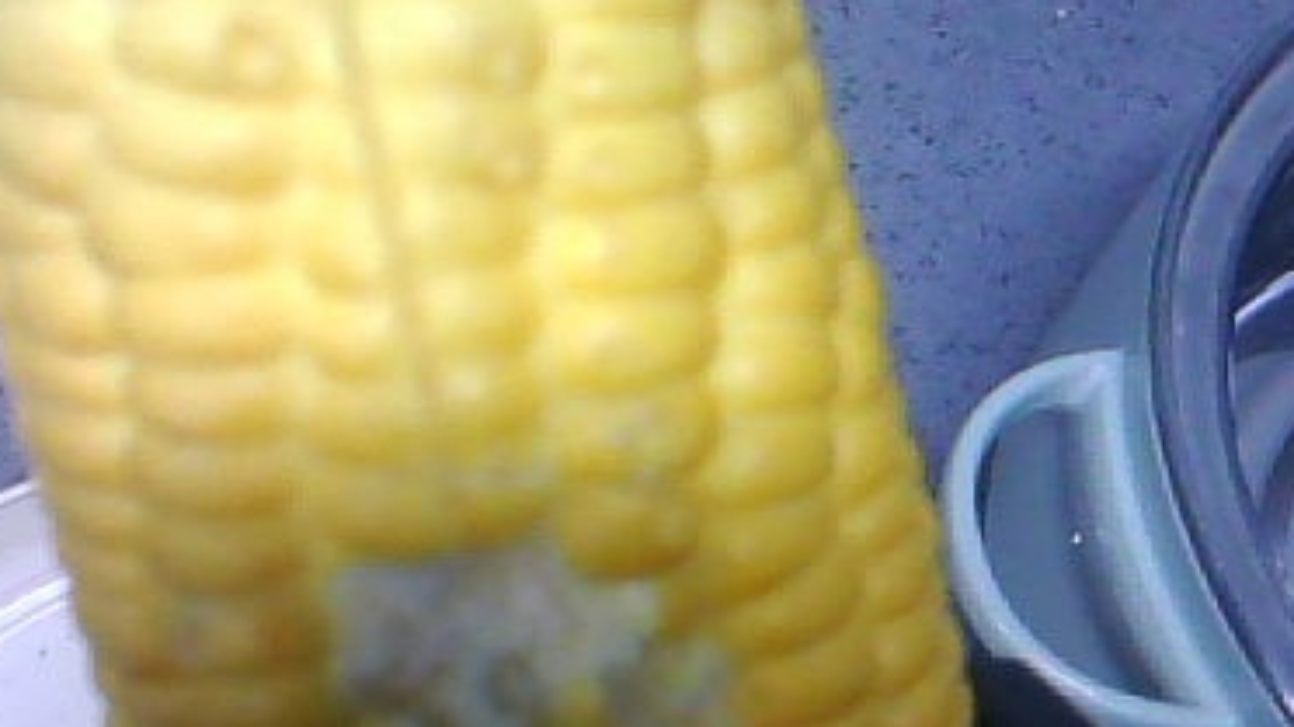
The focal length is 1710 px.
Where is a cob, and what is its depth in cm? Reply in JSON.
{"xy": [429, 286], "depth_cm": 7.6}
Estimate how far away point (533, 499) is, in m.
0.08
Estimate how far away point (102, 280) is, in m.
0.08
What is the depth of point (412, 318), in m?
0.08
